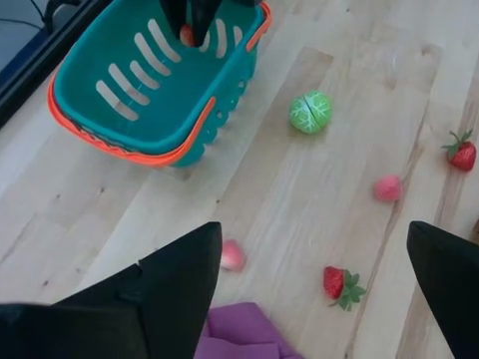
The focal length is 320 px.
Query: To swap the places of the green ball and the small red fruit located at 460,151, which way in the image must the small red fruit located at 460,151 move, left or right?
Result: Left
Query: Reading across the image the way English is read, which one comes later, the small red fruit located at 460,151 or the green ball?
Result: The small red fruit
